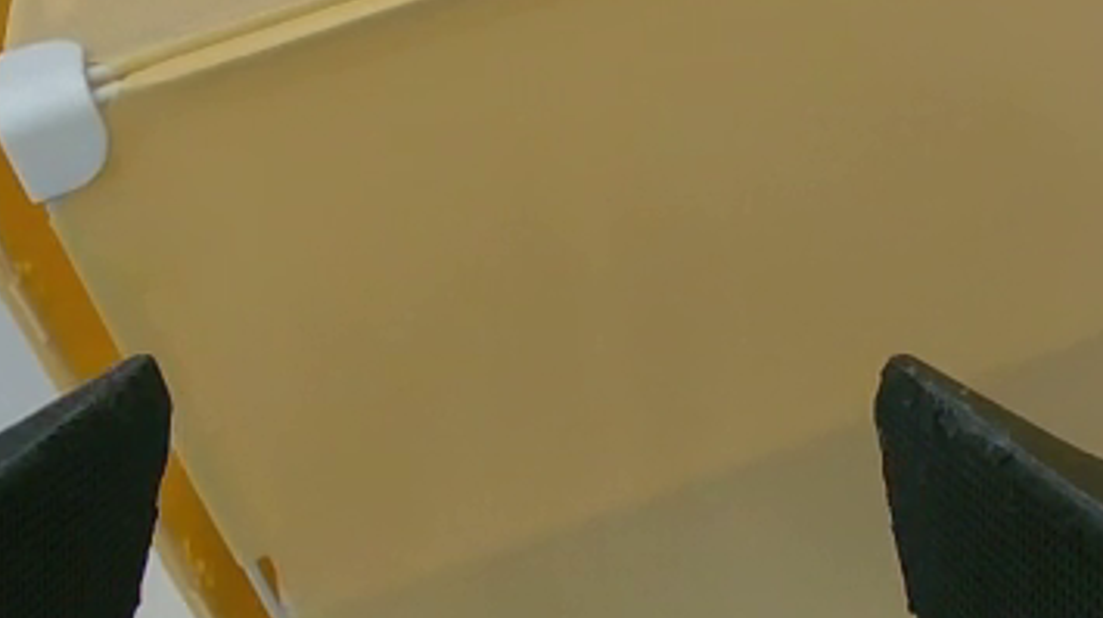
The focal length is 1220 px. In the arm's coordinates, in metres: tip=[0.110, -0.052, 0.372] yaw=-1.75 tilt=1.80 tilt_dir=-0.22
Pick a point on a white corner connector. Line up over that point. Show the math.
White corner connector: at (48, 119)
Spot straight below the gripper: (526, 422)
Error right in the picture ~ -0.109 m
Error up in the picture ~ 0.117 m
Picture right, in the arm's axes = (cos(yaw), sin(yaw)) = (cos(-1.75), sin(-1.75)) = (-0.178, -0.984)
Picture up, in the arm's axes = (-sin(yaw), cos(yaw)) = (0.984, -0.178)
Move = error right * picture right + error up * picture up = -0.109 * (-0.178, -0.984) + 0.117 * (0.984, -0.178) = (0.135, 0.086) m
New position = tip + move = (0.110, -0.052) + (0.135, 0.086) = (0.245, 0.034) m
Distance to move = sqrt(0.135**2 + 0.086**2) = 0.160 m
Lined up to begin with (within 0.02 m)? 0.160 >= 0.02, so no
